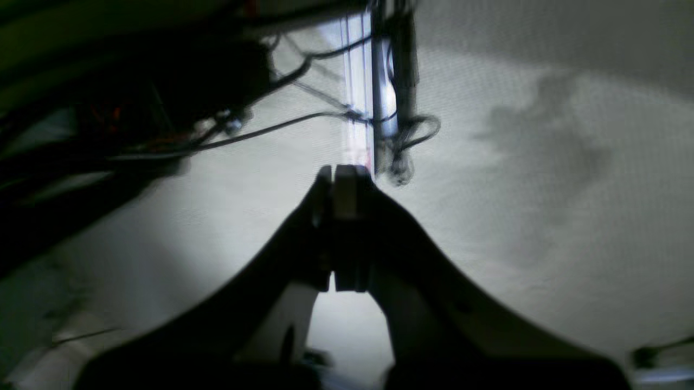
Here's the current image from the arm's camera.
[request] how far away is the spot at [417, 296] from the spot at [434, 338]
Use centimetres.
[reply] 1 cm
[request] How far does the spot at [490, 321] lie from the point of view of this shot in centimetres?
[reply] 5 cm
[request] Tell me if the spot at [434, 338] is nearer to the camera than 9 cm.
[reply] Yep
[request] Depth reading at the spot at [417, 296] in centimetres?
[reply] 7 cm
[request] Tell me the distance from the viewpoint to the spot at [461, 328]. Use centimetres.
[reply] 5 cm
